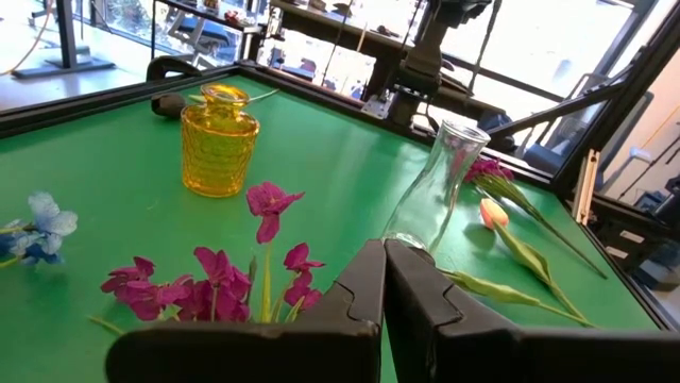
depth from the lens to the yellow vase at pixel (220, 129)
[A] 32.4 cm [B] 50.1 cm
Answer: A
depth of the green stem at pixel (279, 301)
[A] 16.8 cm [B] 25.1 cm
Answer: B
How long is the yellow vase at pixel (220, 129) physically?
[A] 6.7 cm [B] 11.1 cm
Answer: B
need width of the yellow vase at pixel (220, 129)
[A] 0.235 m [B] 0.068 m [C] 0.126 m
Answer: B
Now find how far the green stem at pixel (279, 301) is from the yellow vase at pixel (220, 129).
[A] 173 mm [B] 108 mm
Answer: A
